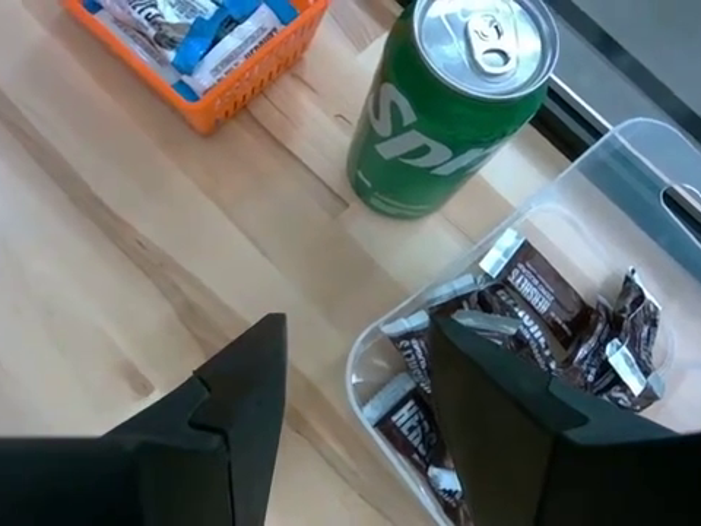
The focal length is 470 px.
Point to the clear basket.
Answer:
[560,336]

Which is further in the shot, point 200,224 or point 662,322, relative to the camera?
point 662,322

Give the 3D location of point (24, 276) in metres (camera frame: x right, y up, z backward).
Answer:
(-0.172, -0.007, -0.240)

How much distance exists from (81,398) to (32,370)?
0.093ft

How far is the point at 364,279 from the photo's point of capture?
0.269 m

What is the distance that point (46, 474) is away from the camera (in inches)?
1.36

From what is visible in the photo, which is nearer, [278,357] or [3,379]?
[278,357]

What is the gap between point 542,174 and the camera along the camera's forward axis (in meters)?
0.305

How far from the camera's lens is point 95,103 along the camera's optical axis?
26.9cm

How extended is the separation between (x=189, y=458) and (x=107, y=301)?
228 millimetres

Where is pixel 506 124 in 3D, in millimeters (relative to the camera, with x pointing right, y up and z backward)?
(57, 51, -178)

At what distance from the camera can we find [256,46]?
0.872 feet

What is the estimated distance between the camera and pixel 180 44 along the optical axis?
0.819 feet

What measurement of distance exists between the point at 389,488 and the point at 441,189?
0.502 ft

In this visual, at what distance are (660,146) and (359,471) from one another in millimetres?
216

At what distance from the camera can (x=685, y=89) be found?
55.57 inches

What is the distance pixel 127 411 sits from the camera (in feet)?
0.764

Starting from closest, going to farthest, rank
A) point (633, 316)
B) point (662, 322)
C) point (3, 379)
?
point (3, 379), point (633, 316), point (662, 322)
